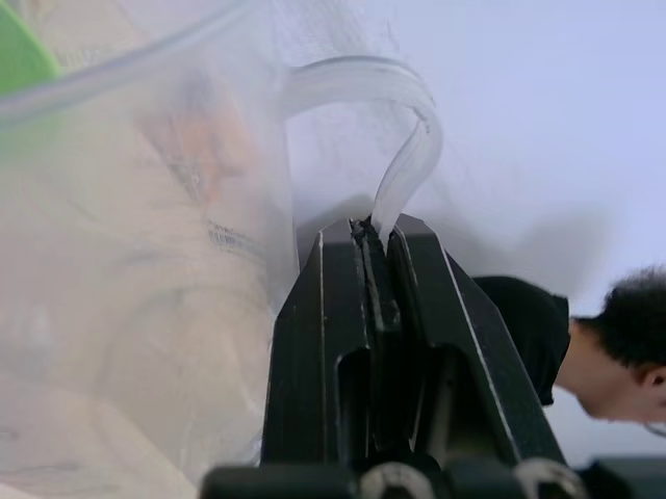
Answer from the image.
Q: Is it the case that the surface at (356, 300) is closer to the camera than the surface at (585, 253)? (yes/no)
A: yes
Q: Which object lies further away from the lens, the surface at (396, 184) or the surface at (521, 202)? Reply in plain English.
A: In terms of distance to the camera, between the surface at (396, 184) and the surface at (521, 202) the larger belongs to the surface at (521, 202).
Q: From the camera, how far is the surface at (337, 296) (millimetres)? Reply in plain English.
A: In camera coordinates, the surface at (337, 296) has a depth of 62 mm.
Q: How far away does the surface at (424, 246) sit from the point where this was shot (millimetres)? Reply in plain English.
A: Relative to the camera, the surface at (424, 246) sits at a depth of 69 mm.
